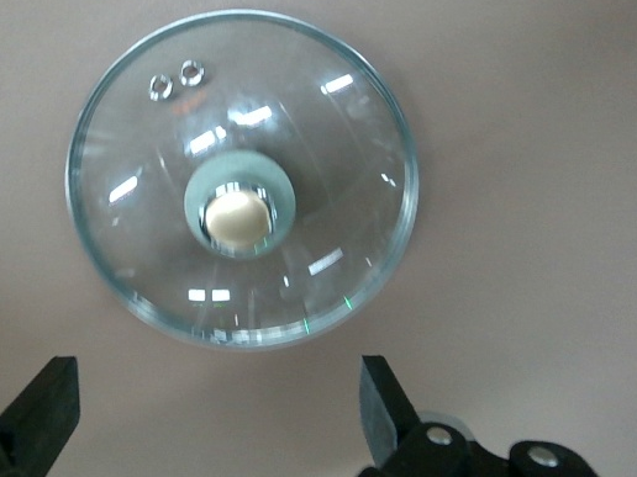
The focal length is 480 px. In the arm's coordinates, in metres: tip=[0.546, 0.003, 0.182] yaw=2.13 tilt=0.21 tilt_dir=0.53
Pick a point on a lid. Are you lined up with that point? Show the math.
Lid: pixel (242, 165)
Where the gripper would land: (233, 233)
Error right in the picture ≈ 0.005 m
Error up in the picture ≈ 0.032 m
Picture right, in the arm's axes = (cos(yaw), sin(yaw)) = (cos(2.13), sin(2.13)) = (-0.531, 0.848)
Picture up, in the arm's axes = (-sin(yaw), cos(yaw)) = (-0.848, -0.531)
Move = error right · picture right + error up · picture up = 0.005 · (-0.531, 0.848) + 0.032 · (-0.848, -0.531) = (-0.030, -0.013) m
Goal = tip + move = (0.546, 0.003) + (-0.030, -0.013) = (0.516, -0.010) m
Length of the move = √((-0.030)² + (-0.013)²) = 0.033 m
Lined up (within 0.02 m)? 0.033 ≥ 0.02, so no
